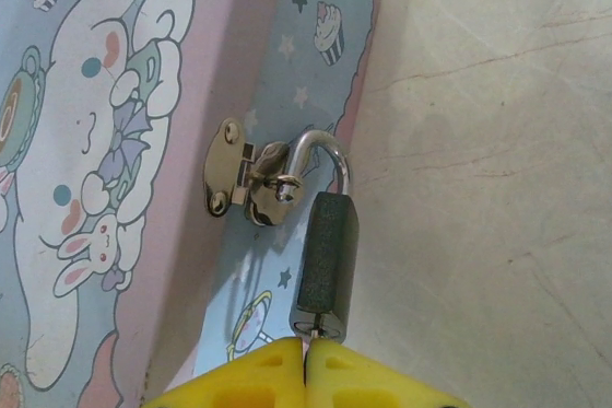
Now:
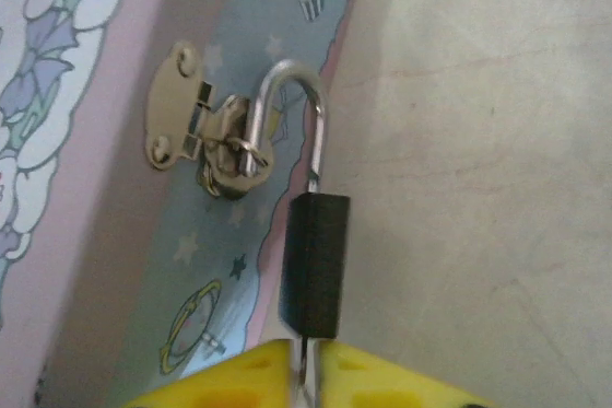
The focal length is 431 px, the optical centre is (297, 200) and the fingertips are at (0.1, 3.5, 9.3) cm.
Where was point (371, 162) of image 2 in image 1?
[397, 157]
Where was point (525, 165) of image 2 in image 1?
[534, 151]
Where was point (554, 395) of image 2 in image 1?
[566, 350]
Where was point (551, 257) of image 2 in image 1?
[559, 231]
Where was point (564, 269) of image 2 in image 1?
[571, 241]
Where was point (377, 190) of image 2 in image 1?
[404, 182]
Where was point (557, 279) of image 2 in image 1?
[566, 249]
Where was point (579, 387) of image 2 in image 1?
[588, 342]
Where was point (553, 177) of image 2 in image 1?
[559, 160]
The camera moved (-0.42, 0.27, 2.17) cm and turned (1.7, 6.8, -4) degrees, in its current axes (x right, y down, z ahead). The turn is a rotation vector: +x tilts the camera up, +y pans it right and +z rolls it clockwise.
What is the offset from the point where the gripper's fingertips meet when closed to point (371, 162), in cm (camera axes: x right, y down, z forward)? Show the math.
In image 1: (397, 157)
Lens distortion: small, but the parallax is too slight for a reliable depth
Depth by eye ≈ 12.5 cm
Right of the camera = (x - centre x) * depth / focal length = (371 - 297) * 12.5 / 431 = 2.1 cm
Down from the camera = (y - centre y) * depth / focal length = (162 - 200) * 12.5 / 431 = -1.1 cm
From the fingertips = (right, down, depth) - fingertips = (2.1, -1.1, 12.5) - (0.1, 3.5, 9.3) = (2.0, -4.6, 3.2) cm
Between the fingers? no
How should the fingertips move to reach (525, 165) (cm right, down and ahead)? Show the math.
In image 1: (534, 151)
Lens distortion: small
Without the rotation = (534, 151) rotated by (-1.7, -6.8, 4) degrees = (473, 180)
Parallax in x = 473 - 525 = -52 px
Pixels from centre = 473 - 297 = 176 px
Depth = (focal length * move right - pixels from centre * move ahead) / parallax = (431 * (-0.42) - 176 * 2.17) / (-52) = (-181.02 - 381.92) / (-52) = -562.94 / (-52) = 10.8 cm
Right of the camera = (x - centre x) * depth / focal length = (525 - 297) * 10.8 / 431 = 5.7 cm
Down from the camera = (y - centre y) * depth / focal length = (165 - 200) * 10.8 / 431 = -0.9 cm
From the fingertips = (right, down, depth) - fingertips = (5.7, -0.9, 10.8) - (0.1, 3.5, 9.3) = (5.6, -4.4, 1.5) cm
Between the fingers? no
